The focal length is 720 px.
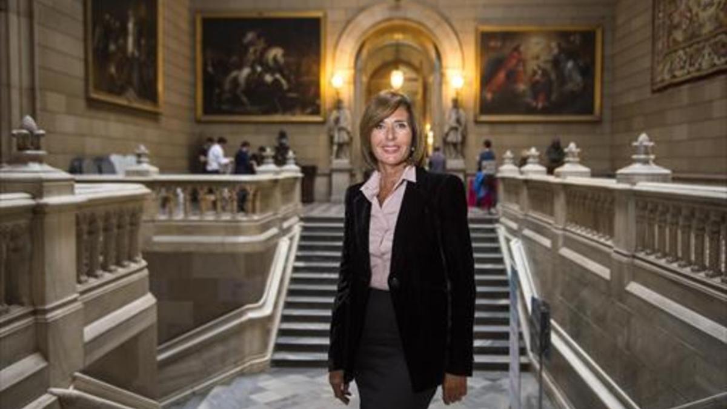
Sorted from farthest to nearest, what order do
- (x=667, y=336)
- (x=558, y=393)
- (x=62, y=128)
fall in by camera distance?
(x=62, y=128), (x=558, y=393), (x=667, y=336)

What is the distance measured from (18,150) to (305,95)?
14.8 metres

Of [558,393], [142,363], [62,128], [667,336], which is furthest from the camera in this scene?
[62,128]

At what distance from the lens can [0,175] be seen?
14.5 feet

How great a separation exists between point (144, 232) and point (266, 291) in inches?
75.0

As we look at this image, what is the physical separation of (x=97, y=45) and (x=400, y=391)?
1229 centimetres

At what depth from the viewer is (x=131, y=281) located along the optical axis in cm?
608

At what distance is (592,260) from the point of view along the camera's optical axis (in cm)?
703

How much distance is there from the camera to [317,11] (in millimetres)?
19078

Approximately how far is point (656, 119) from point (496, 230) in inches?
205

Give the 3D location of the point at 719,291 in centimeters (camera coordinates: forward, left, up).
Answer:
(425, -209, -51)

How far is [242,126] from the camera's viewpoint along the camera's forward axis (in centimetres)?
1934

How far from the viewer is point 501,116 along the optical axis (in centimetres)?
1895

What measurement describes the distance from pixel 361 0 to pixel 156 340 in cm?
1430

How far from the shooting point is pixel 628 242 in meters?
5.95

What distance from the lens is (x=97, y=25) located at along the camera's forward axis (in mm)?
13266

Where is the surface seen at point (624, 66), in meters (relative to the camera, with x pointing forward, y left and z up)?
(17.72, -6.39, 3.38)

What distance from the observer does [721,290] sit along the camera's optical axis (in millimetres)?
4246

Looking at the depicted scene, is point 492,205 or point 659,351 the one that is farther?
point 492,205

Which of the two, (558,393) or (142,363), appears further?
(558,393)

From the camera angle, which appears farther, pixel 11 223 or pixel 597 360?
pixel 597 360

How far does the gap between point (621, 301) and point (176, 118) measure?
14.2 meters

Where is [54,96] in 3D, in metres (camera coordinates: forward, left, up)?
(11.73, 5.01, 1.75)
